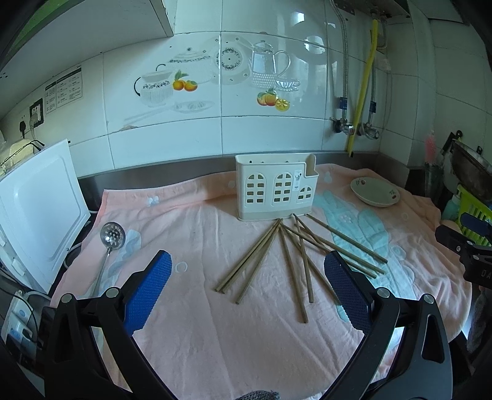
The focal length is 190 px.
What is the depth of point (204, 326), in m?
0.22
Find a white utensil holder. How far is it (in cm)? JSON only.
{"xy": [274, 188], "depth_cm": 40.9}
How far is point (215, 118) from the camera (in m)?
0.47
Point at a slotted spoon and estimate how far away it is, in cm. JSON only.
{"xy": [110, 247], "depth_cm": 32.9}
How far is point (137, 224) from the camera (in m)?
0.41
